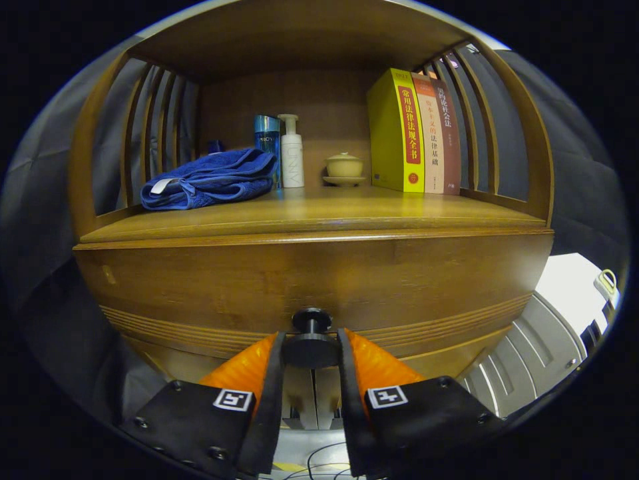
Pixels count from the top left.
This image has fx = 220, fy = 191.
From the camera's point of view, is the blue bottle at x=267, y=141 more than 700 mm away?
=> No.
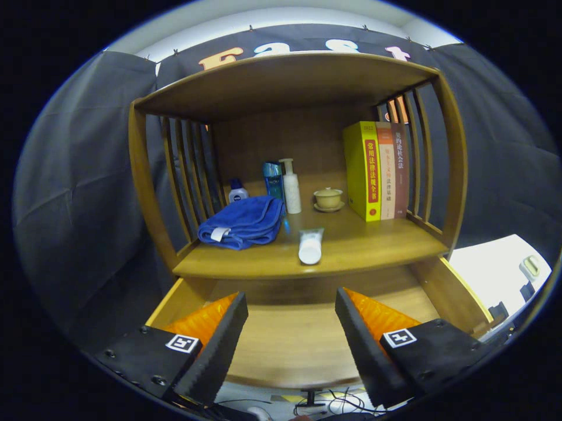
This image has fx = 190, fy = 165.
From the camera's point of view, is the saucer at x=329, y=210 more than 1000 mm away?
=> No.
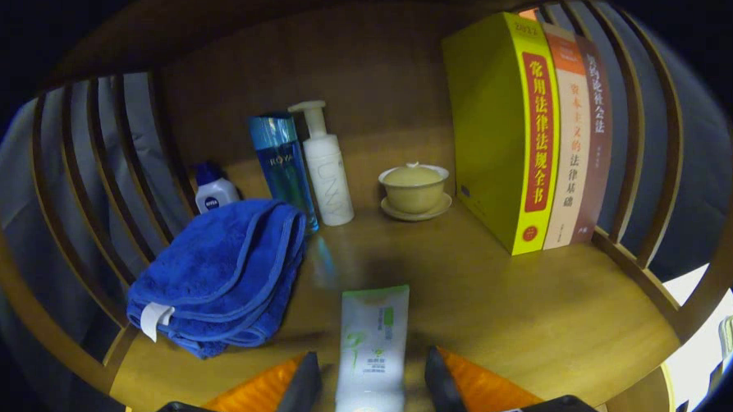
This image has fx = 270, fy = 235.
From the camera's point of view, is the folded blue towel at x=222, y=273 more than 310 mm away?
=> No.
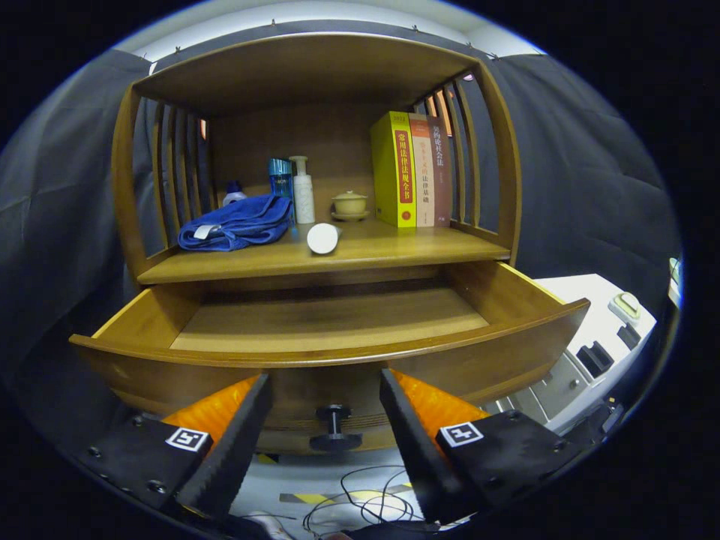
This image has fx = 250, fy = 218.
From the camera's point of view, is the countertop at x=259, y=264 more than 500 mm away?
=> No.
